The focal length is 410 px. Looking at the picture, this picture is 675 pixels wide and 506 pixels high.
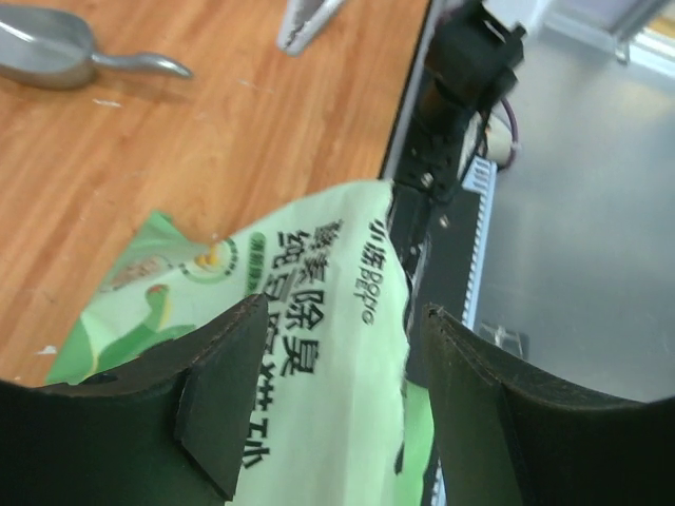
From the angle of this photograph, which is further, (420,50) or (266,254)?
(420,50)

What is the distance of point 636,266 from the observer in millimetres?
490

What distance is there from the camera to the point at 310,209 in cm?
28.1

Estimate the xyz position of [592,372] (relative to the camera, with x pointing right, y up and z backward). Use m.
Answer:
(0.261, -0.122, -0.429)

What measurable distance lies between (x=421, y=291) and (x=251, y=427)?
0.24 m

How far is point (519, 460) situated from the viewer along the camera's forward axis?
6.4cm

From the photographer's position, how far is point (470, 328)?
1.372 feet

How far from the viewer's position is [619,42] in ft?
2.08

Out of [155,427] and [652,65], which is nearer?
[155,427]

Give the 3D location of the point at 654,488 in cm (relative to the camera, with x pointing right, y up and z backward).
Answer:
(3.1, -2.3, -4.1)

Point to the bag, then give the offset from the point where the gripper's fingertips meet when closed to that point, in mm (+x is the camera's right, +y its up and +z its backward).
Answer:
(316, 274), offset (-15, 8, -89)

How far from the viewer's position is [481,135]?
0.48 meters

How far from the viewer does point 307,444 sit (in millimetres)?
209

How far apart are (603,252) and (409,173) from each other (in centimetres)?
25.4

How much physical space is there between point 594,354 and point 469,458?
429mm

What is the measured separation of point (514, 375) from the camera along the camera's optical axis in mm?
82

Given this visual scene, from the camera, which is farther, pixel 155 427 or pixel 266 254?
pixel 266 254

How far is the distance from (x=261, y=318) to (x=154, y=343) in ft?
0.54
